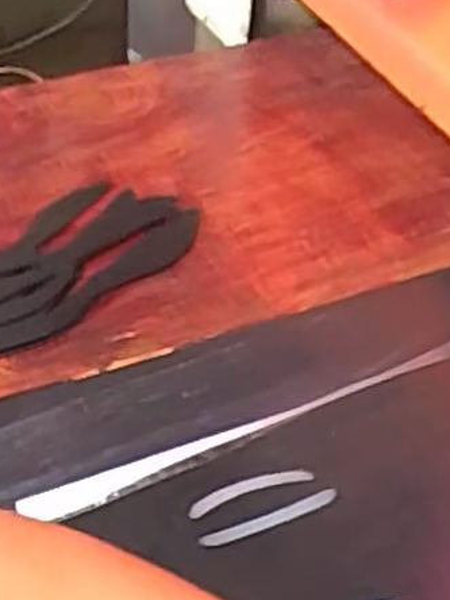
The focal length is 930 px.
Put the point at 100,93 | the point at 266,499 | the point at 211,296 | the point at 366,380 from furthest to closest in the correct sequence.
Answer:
the point at 100,93
the point at 211,296
the point at 366,380
the point at 266,499

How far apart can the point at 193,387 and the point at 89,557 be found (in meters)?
0.310

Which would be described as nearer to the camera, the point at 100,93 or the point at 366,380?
the point at 366,380

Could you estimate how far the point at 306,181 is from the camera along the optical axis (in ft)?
2.867

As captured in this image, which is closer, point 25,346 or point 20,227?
point 25,346

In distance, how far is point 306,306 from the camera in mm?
757

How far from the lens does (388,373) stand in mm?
647

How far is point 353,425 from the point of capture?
0.610 metres

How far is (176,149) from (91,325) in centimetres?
25.8

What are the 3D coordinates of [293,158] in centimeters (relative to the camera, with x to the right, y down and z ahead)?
(6.3, -13.0, 90.3)

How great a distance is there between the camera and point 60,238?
80.1 cm

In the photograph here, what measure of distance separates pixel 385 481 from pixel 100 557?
0.267 m

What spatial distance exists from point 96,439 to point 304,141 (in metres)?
0.436

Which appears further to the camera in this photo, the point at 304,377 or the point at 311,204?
the point at 311,204

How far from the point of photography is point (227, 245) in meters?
0.804

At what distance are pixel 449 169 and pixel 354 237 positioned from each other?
5.22 inches

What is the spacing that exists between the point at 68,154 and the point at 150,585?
2.031 ft

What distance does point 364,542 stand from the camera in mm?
548

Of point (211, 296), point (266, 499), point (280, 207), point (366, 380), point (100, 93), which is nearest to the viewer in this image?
point (266, 499)

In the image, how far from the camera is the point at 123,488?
0.571m

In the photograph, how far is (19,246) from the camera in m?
0.776

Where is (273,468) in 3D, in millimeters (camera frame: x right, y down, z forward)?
(30, 106, 583)

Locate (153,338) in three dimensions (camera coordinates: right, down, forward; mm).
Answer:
(-55, 30, 706)
